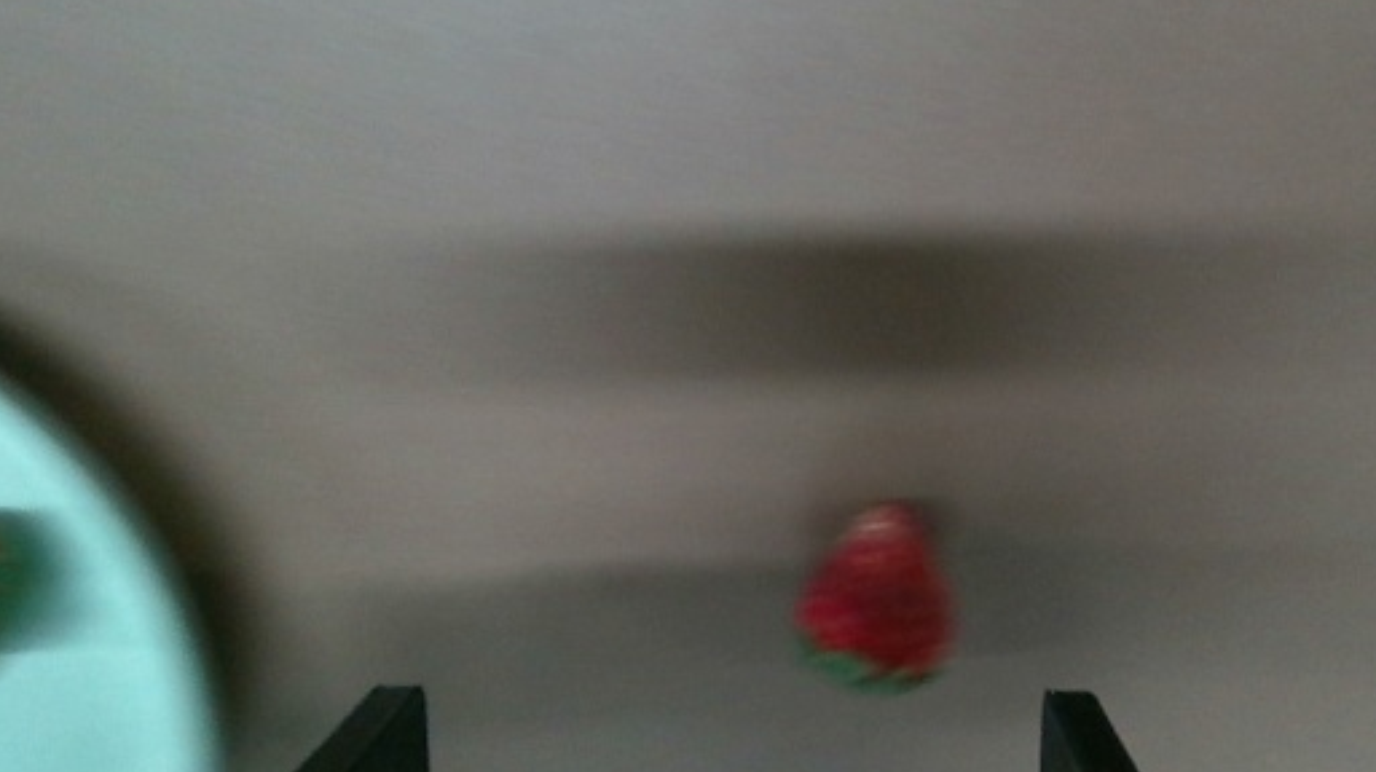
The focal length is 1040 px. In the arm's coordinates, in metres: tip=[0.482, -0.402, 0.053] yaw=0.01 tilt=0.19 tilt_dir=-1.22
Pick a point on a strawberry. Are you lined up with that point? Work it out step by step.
Strawberry: at (875, 617)
Where the gripper would land: (735, 536)
Error right in the image ≈ 0.028 m
Error up in the image ≈ -0.008 m
Image right, in the arm's axes = (cos(yaw), sin(yaw)) = (cos(0.01), sin(0.01)) = (1.000, 0.010)
Image up, in the arm's axes = (-sin(yaw), cos(yaw)) = (-0.010, 1.000)
Move = error right · image right + error up · image up = 0.028 · (1.000, 0.010) + (-0.008) · (-0.010, 1.000) = (0.028, -0.008) m
Target = tip + move = (0.482, -0.402) + (0.028, -0.008) = (0.510, -0.410) m
Distance to move = √(0.028² + (-0.008)²) = 0.029 m
Lined up (within 0.02 m)? 0.029 ≥ 0.02, so no
